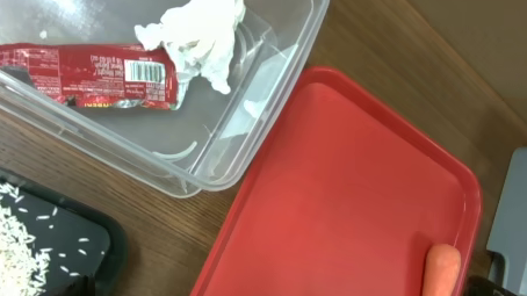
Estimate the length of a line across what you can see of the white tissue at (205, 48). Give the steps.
True size ≈ 8.0 cm
Edge pixels: (183, 5), (229, 93)
Size in the image = √((229 − 183)² + (93 − 5)²) = 99 px
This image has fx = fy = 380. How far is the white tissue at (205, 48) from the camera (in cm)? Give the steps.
Depth = focal length × true size ÷ size in the image = 380 × 8.0 ÷ 99 = 30.7 cm
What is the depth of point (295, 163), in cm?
37.6
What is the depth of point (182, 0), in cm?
33.8
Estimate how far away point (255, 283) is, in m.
0.346
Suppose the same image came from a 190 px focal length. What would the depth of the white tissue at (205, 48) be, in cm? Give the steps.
Depth = focal length × true size ÷ size in the image = 190 × 8.0 ÷ 99 = 15.4 cm
